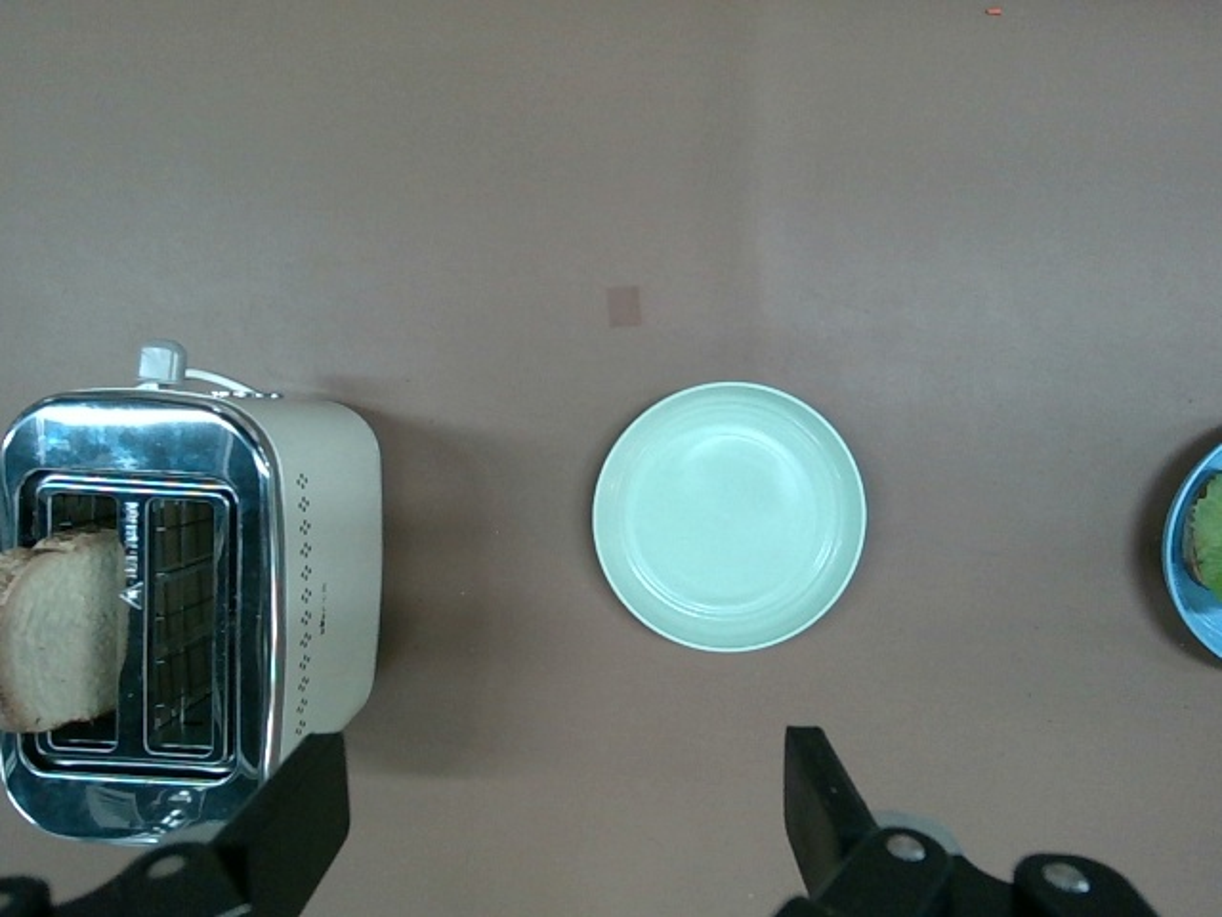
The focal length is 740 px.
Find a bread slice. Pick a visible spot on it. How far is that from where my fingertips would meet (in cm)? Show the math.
Where the fingertips would meet: at (570, 746), depth ≈ 16.4 cm
Bread slice: at (60, 625), depth ≈ 37.3 cm
Forward = object depth - fingertip depth = 37.3 - 16.4 = 20.9 cm
Right of the fingertips ≈ -27.3 cm
Down from the fingertips ≈ 1.9 cm
Straight-line distance = √(forward² + right² + down²) = √(20.9² + (-27.3)² + 1.9²) = 34.4 cm
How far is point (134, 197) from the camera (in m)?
0.552
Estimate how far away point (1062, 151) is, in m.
0.542
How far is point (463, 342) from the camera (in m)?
0.557
